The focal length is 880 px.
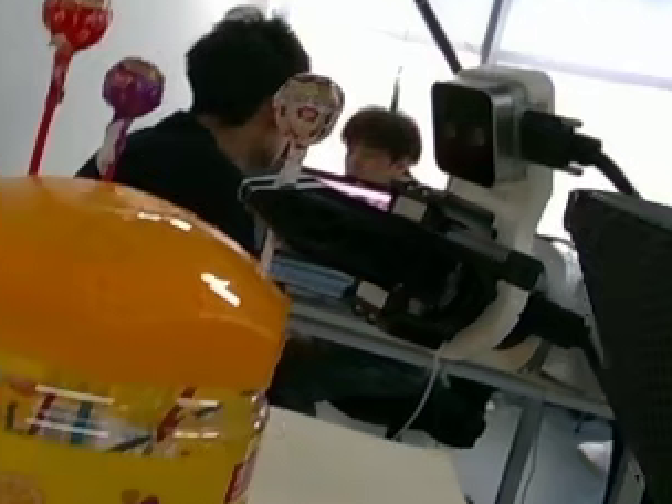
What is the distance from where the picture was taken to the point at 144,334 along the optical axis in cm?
25.6

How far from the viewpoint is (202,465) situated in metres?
0.28

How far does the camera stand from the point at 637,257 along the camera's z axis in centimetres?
9.3

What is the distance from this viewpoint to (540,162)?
1.283 feet

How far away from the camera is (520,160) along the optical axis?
1.290 ft

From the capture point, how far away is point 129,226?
0.27 metres

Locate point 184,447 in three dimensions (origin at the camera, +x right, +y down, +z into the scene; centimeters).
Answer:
(-4.6, 5.9, 26.9)

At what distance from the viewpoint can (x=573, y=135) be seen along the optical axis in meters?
0.38

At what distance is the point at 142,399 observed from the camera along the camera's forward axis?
0.26 m

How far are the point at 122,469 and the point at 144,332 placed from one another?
42 mm

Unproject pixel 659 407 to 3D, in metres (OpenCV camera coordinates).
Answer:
(0.030, 0.015, 0.090)

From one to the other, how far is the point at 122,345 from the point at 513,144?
0.680ft

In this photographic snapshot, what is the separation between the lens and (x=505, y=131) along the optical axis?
384mm

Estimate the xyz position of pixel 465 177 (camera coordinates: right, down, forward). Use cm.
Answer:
(5.7, -3.4, 40.3)
